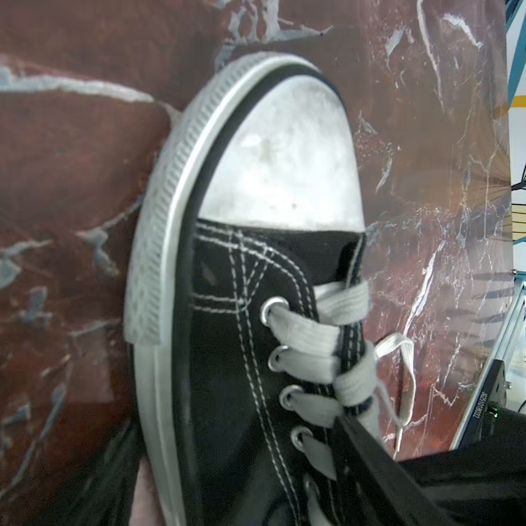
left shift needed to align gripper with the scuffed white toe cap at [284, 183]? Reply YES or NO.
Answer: NO
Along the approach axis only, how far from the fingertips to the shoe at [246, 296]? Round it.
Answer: The fingertips would come level with the shoe at [246, 296] after a forward move of 0.01m.
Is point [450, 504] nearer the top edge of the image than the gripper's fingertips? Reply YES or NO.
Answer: NO.
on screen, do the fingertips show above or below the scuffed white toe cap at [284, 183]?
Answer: In the picture, the fingertips are below the scuffed white toe cap at [284, 183].
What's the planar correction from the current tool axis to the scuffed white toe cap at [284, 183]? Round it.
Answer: To line the gripper up with the scuffed white toe cap at [284, 183] in its own frame, it should move 0.01m to the right and 0.07m up.
